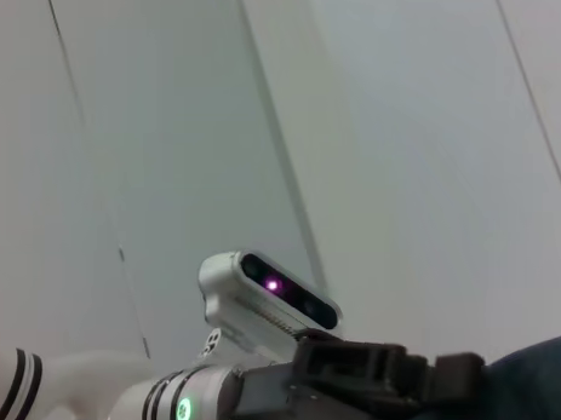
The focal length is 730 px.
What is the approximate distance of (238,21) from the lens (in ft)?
4.54

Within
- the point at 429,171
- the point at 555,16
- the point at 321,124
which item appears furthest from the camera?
the point at 321,124

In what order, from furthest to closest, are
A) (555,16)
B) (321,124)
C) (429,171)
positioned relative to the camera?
(321,124) → (429,171) → (555,16)

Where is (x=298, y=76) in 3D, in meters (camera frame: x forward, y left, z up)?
(1.189, -0.030, 0.217)

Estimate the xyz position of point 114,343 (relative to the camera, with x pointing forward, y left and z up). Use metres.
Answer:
(1.291, 0.292, -0.235)

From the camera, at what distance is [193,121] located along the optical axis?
135.2 cm

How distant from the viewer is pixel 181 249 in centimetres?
132.2

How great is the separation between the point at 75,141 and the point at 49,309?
0.30m

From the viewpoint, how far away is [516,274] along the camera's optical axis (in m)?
0.78

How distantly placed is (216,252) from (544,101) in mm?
765

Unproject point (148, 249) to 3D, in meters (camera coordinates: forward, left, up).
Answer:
(1.315, 0.238, -0.072)

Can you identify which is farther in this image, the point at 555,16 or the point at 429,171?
the point at 429,171

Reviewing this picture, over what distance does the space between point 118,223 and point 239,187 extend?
22.9 cm

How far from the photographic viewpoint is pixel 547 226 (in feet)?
2.36

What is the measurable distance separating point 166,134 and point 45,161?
221mm

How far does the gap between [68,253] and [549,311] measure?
0.84m

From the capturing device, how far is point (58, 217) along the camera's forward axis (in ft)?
4.27

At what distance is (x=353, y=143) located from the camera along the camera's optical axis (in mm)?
1062

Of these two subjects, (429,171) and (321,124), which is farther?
(321,124)

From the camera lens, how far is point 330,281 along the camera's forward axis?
4.226ft

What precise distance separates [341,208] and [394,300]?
177mm

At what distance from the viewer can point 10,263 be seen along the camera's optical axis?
1.28m
